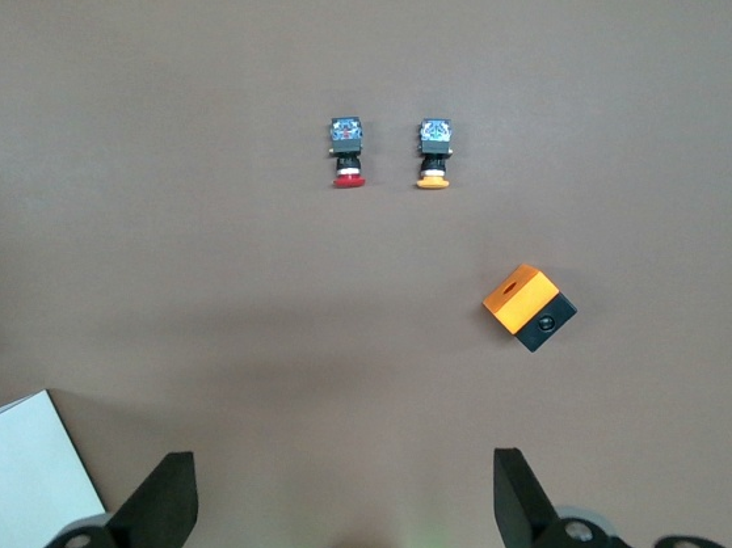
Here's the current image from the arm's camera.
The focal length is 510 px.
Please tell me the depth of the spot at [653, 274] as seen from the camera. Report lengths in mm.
630 millimetres.
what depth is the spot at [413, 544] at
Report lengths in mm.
697 millimetres.
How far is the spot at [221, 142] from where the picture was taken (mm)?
626 millimetres.
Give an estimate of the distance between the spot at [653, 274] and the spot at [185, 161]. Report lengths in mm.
604 millimetres.
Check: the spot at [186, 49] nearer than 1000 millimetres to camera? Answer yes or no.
Yes.
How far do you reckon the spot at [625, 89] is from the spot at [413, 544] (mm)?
653 millimetres.
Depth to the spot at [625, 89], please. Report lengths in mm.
598 millimetres.
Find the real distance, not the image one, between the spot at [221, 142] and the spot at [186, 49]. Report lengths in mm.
116 millimetres.
